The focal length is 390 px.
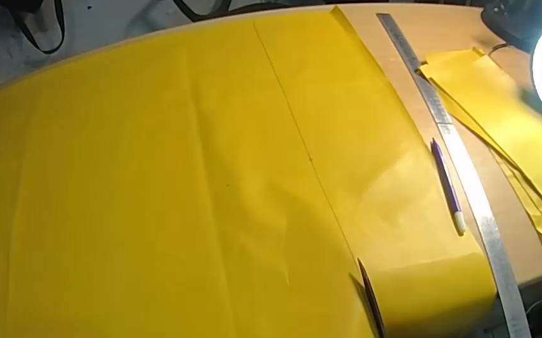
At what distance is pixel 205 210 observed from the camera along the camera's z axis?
412 mm

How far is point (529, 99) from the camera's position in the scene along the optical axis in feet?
1.73

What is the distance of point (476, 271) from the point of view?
0.36 meters

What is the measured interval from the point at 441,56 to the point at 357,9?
0.19 meters

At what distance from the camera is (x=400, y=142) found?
18.53 inches

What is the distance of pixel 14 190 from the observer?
44.3cm

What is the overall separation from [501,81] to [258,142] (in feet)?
1.34

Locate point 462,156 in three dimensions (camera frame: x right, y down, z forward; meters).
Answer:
(0.244, -0.025, 0.460)

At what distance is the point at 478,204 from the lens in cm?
41.3

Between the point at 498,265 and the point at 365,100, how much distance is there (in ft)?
0.89

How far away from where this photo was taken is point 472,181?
0.43 m

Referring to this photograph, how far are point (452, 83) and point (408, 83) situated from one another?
0.07 m

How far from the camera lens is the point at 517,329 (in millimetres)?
315

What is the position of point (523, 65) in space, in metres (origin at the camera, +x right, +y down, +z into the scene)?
(0.449, -0.215, 0.586)

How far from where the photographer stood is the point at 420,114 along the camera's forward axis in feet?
1.65

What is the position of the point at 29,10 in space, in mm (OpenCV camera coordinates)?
(-788, -583, 1050)
